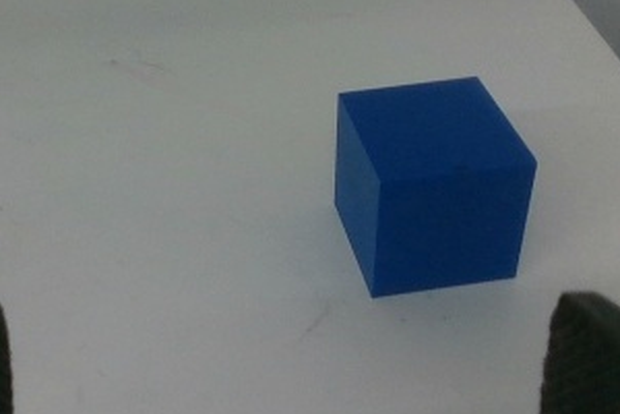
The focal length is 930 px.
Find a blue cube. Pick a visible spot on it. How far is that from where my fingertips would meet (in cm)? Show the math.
Where the fingertips would meet: at (282, 351), depth ≈ 11.9 cm
Blue cube: at (432, 158), depth ≈ 29.3 cm
Forward = object depth − fingertip depth = 29.3 − 11.9 = 17.4 cm
Right of the fingertips ≈ 5.7 cm
Down from the fingertips ≈ -1.4 cm
Straight-line distance = √(forward² + right² + down²) = √(17.4² + 5.7² + (-1.4)²) = 18.4 cm
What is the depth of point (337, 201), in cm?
35.0
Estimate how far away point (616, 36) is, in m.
0.728
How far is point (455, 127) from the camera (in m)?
0.307
